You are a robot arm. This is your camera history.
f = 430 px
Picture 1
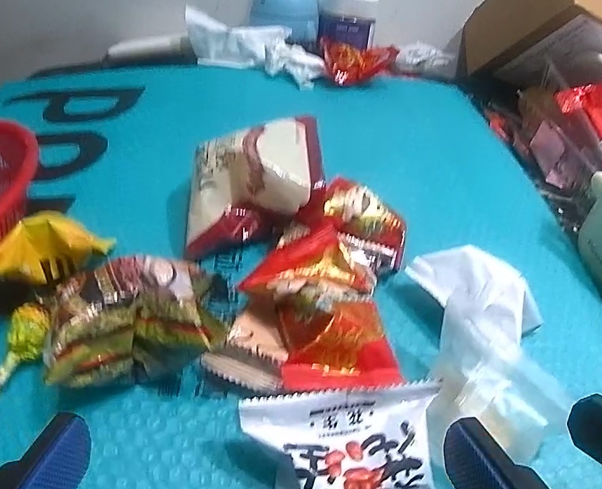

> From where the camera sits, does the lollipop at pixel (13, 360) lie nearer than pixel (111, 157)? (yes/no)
yes
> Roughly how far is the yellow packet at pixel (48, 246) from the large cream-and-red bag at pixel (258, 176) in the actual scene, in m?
Approximately 0.117 metres.
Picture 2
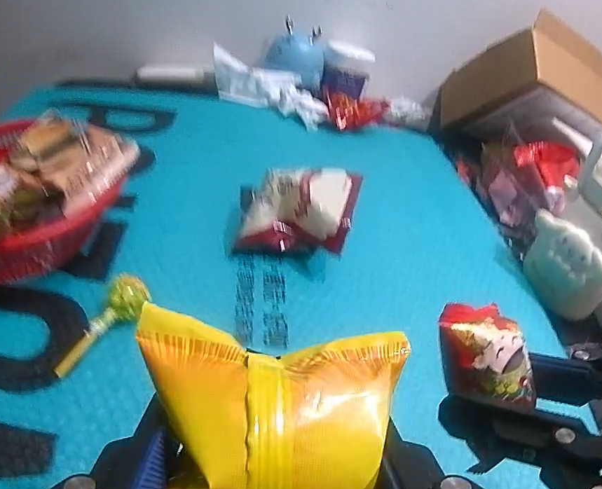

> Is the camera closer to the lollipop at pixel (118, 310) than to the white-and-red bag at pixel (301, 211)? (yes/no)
yes
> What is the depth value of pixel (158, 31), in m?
Pixel (158, 31) sits about 0.571 metres away.
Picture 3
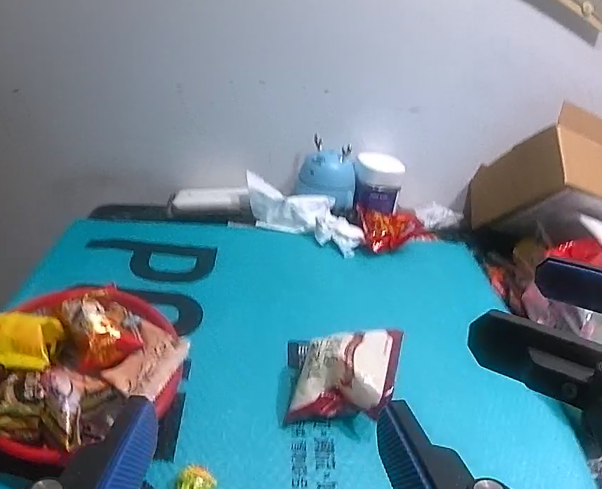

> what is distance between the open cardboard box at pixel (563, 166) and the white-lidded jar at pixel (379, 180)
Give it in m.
0.264 metres
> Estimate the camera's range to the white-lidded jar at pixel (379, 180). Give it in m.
0.614 metres.
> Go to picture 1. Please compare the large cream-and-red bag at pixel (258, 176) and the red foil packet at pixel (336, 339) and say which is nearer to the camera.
The red foil packet, it seems.
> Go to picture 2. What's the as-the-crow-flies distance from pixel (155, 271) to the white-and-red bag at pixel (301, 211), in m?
They're about 0.114 metres apart.
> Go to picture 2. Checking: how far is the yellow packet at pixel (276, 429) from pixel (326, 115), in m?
The distance is about 0.511 metres.
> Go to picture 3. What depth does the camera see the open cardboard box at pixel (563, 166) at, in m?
The depth is 0.466 metres.
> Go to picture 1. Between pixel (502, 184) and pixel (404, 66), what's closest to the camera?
Going with pixel (502, 184).
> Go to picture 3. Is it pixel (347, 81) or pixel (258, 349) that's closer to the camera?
The closer one is pixel (258, 349).
